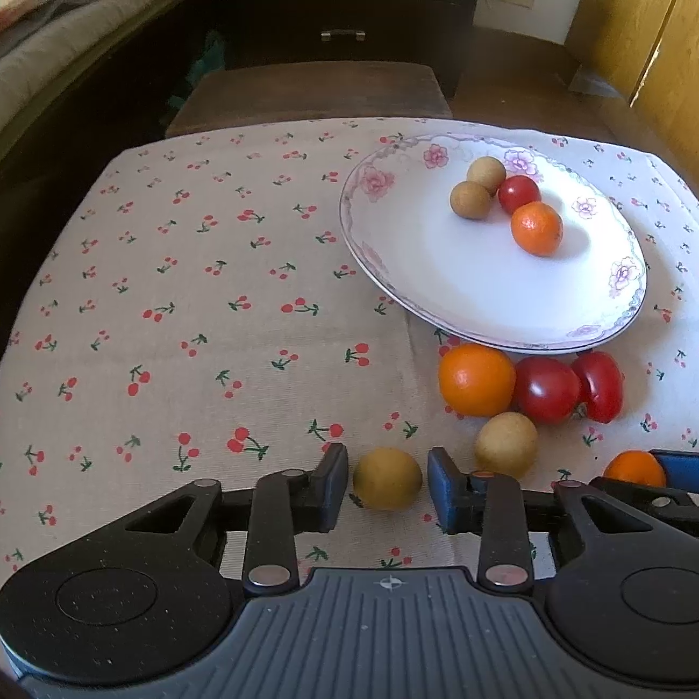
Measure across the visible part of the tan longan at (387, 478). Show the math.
Actual size: about 2.5 cm
Edge pixels: (387, 447), (387, 511)
Apparent size = 511 - 447 = 64 px
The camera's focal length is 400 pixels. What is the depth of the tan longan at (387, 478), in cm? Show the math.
Depth = focal length * actual size / apparent size = 400 * 2.5 / 64 = 15.6 cm
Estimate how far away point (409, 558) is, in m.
0.153
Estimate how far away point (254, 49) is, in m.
0.625
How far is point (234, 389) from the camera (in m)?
0.180
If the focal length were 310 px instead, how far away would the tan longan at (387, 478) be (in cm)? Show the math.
Depth = focal length * actual size / apparent size = 310 * 2.5 / 64 = 12.1 cm
